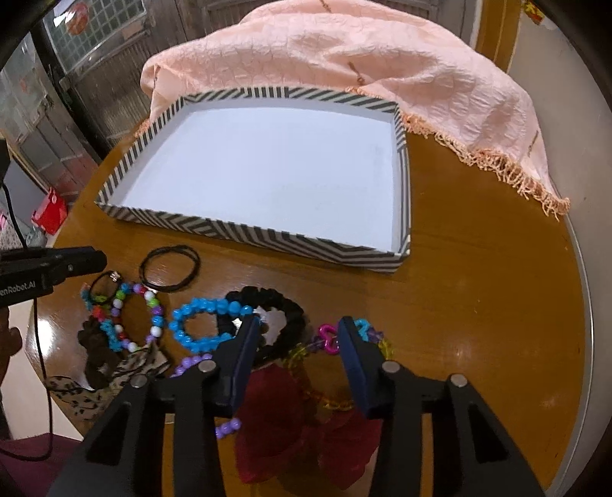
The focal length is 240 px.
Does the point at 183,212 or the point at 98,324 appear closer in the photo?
the point at 98,324

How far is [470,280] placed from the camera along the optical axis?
0.167 m

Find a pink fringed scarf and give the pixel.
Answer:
(363,57)

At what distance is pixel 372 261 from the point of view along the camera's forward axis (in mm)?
162

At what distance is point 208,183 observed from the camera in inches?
9.07

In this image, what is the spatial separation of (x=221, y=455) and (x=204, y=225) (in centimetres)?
18.3

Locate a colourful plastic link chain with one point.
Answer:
(329, 342)

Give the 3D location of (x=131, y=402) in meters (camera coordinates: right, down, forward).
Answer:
(-0.053, 0.045, 0.051)

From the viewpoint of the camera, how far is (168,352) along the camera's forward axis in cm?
16.1

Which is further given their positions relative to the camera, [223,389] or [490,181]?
[490,181]

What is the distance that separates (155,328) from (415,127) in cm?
38.4

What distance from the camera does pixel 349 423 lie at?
0.403 ft

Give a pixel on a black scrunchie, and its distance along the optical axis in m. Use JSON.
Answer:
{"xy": [285, 306], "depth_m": 0.163}

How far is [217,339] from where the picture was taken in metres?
0.154

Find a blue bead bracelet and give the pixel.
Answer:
[184,317]

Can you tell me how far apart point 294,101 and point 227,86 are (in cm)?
16.3

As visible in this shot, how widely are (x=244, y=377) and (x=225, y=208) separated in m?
0.170

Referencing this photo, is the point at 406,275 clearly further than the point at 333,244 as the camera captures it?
Yes

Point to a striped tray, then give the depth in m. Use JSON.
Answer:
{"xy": [214, 226], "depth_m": 0.172}

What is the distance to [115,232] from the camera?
222mm

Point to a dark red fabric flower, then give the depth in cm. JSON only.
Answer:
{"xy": [275, 421], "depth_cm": 12.0}

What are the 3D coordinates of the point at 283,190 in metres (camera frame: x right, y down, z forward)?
(-0.012, -0.068, 0.217)

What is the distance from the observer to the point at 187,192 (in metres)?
0.228
